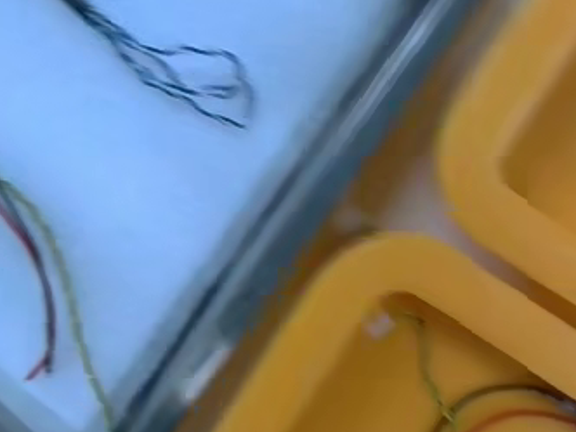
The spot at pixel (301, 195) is 2 cm above the table.
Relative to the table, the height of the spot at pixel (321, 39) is 0 cm.
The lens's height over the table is 24 cm.
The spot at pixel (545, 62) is 6 cm above the table.
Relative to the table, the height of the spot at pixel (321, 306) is 6 cm.
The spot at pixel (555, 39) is 6 cm above the table.
